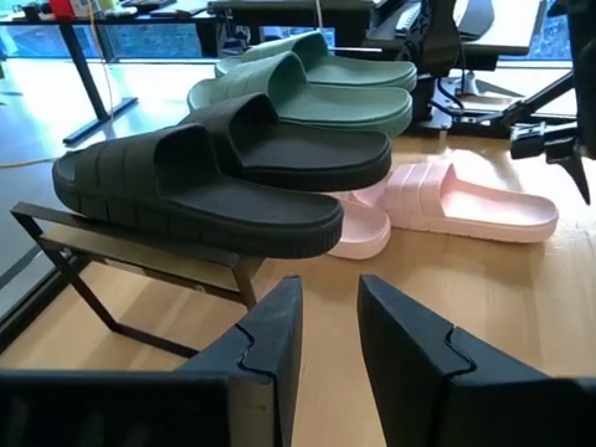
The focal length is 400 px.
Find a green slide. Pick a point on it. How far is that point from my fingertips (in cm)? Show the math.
Where the fingertips would meet: at (322, 299), depth ≈ 11.0 cm
Green slide: at (311, 104), depth ≈ 43.6 cm
Ahead = object depth − fingertip depth = 43.6 − 11.0 = 32.6 cm
Right of the fingertips ≈ 1.8 cm
Down from the fingertips ≈ -15.3 cm
Distance = √(ahead² + right² + down²) = √(32.6² + 1.8² + (-15.3)²) = 36.1 cm
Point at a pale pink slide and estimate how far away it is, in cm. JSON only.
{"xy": [365, 221], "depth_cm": 53.8}
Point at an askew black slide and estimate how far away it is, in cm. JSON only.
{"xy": [142, 181], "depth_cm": 26.8}
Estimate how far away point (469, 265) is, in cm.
47.4
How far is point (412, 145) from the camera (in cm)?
71.2
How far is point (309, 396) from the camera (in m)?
0.364
